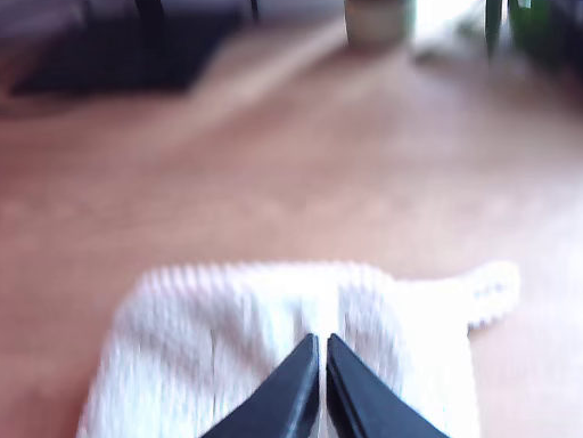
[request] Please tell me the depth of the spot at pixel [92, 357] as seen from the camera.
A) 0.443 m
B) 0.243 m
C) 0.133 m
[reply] B
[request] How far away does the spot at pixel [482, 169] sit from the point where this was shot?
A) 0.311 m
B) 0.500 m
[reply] A
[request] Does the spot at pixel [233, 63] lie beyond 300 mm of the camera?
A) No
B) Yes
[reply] B
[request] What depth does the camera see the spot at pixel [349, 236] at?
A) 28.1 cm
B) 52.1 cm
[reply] A
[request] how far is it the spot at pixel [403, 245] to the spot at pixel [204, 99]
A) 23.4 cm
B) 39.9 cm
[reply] A
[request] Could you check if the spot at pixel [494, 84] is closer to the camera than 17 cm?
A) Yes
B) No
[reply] B
